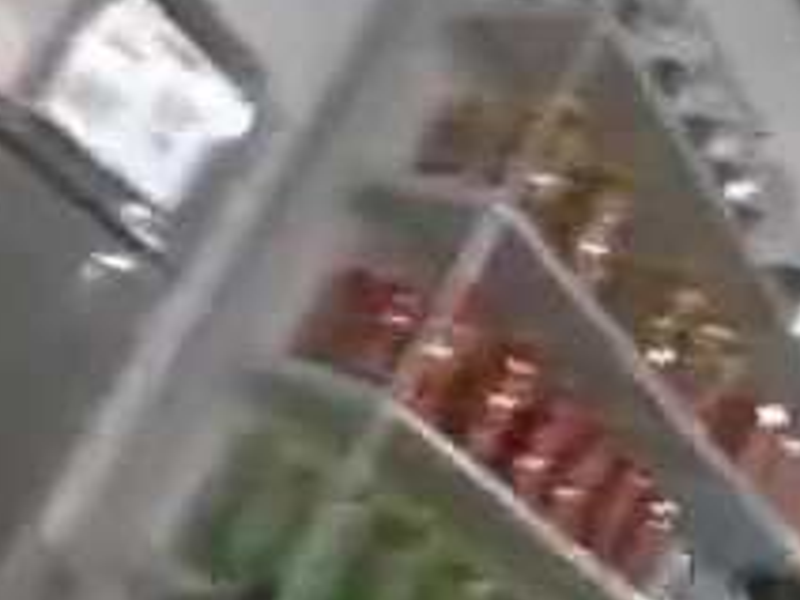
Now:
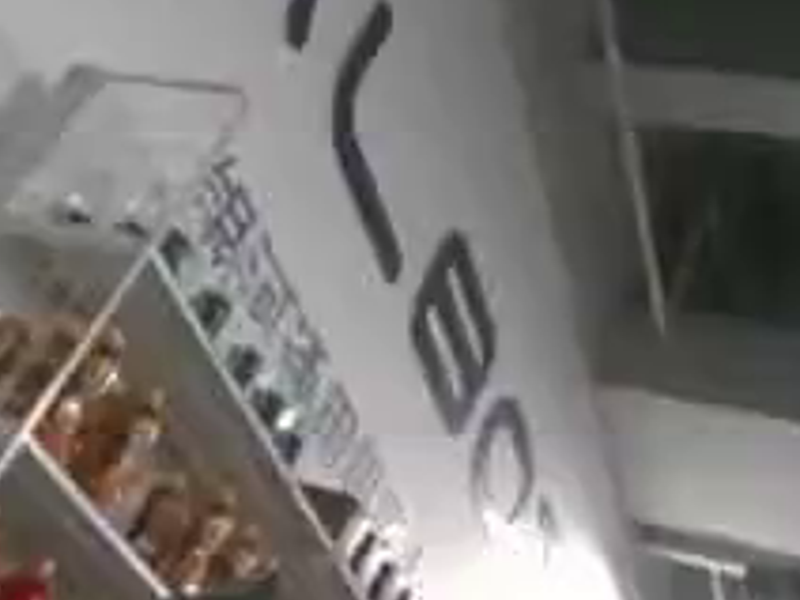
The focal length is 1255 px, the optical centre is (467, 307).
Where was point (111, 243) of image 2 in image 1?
[568, 13]
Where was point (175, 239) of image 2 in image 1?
[629, 4]
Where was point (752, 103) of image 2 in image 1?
out of view
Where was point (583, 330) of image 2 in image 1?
out of view
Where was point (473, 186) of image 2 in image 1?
out of view
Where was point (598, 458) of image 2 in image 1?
out of view
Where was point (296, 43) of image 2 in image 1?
out of view
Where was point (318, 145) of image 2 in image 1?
out of view
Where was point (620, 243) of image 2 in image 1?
out of view
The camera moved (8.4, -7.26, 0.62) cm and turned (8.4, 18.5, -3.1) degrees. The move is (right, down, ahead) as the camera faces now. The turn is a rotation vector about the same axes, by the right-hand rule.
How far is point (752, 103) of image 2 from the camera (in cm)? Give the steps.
Same point in image 1: out of view, so can't triangulate
Estimated depth ≈ 399.1 cm
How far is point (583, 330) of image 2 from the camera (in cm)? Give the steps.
Same point in image 1: out of view, so can't triangulate
Estimated depth ≈ 474.7 cm
